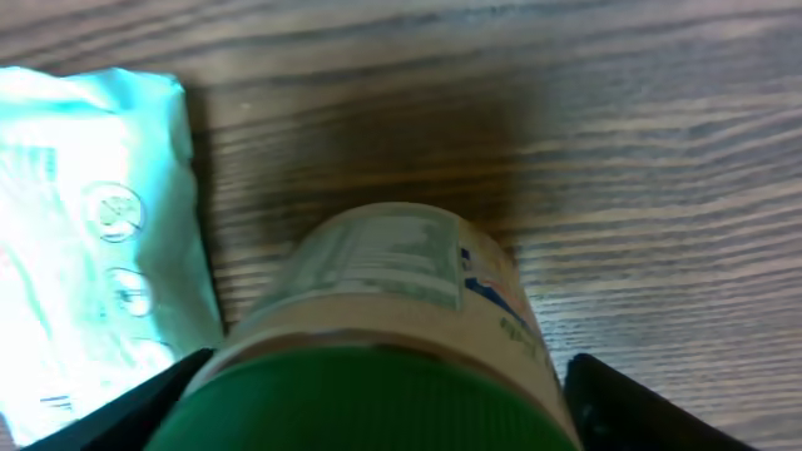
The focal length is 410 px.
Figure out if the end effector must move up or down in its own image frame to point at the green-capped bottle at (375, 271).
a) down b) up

b) up

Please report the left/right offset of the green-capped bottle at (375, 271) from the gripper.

0.3 cm left

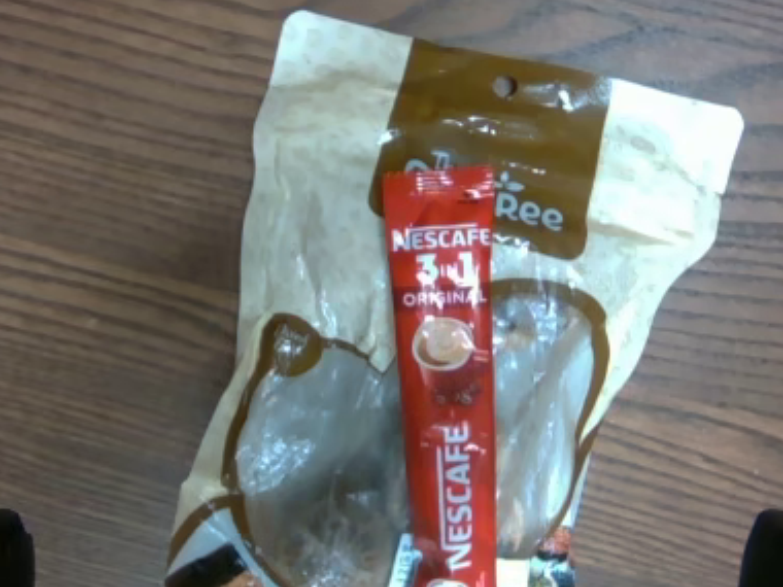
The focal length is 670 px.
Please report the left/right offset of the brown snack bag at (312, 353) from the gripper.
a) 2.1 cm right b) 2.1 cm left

b) 2.1 cm left

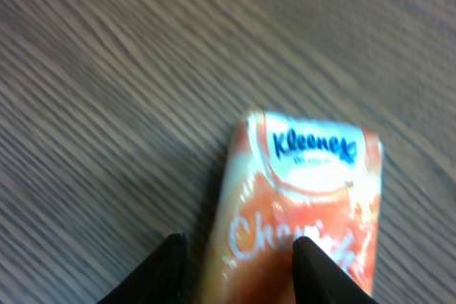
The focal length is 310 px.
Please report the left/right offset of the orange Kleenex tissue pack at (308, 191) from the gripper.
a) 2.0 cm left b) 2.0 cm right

b) 2.0 cm right

